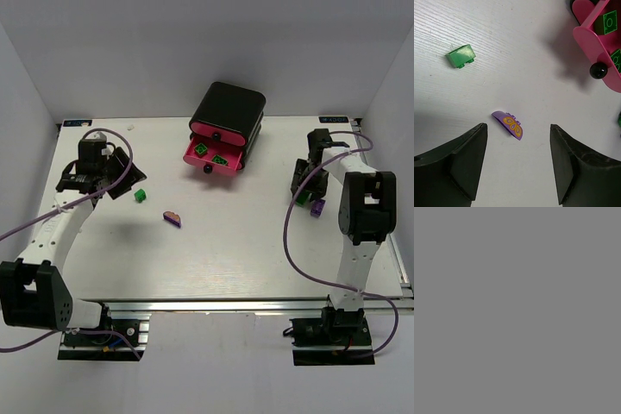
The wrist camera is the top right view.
(1) how far r the fingers from the purple butterfly-printed lego at <508, 125>
Measure in inches. Round it.
Solution: 6 inches
